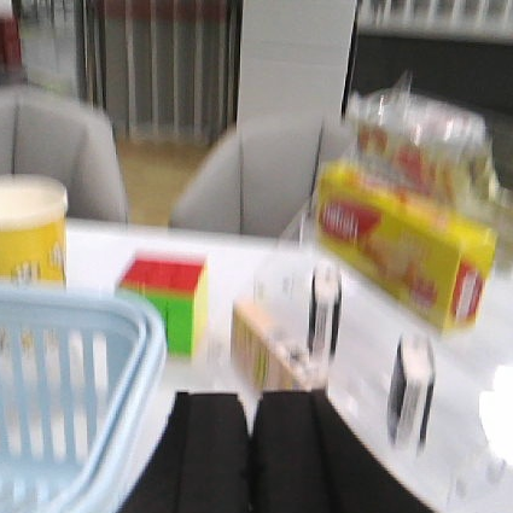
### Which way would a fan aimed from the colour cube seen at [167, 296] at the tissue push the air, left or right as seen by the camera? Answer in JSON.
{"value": "right"}

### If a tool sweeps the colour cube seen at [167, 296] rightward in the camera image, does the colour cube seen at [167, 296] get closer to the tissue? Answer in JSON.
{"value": "yes"}

